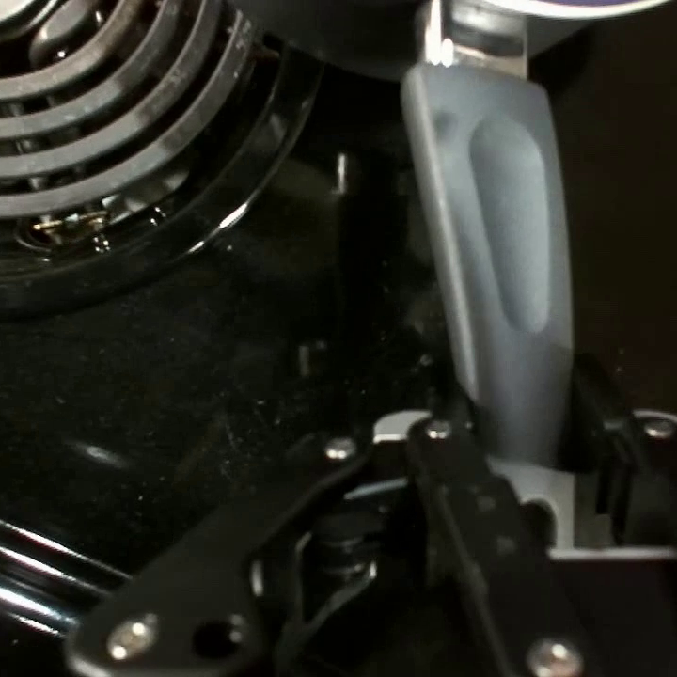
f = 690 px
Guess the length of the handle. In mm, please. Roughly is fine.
94 mm
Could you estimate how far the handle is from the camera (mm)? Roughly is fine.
159 mm
